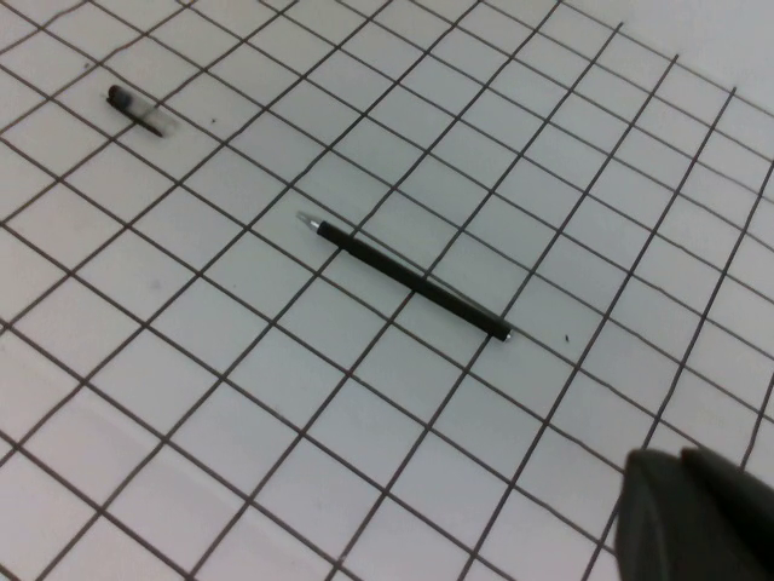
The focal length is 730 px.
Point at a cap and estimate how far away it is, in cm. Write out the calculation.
Location: (137, 108)
Endpoints: (107, 90), (173, 131)
Apparent size = √((173 - 107)² + (131 - 90)²) = 78 px
Real size ≈ 4.6 cm
Depth = focal length × real size / apparent size = 730 × 4.6 / 78 = 43.1 cm
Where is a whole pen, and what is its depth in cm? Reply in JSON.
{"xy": [408, 276], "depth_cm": 42.2}
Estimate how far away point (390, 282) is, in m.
0.42
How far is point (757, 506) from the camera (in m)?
0.10
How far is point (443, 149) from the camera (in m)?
0.48
